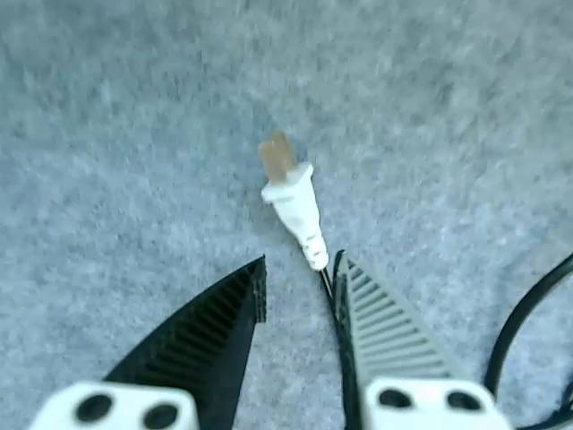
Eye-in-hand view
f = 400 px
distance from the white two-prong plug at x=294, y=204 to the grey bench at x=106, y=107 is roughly 8.1 cm
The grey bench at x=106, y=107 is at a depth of 15.5 cm.
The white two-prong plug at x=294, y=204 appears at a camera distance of 14.3 cm.
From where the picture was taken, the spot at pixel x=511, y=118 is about 14.7 cm away.
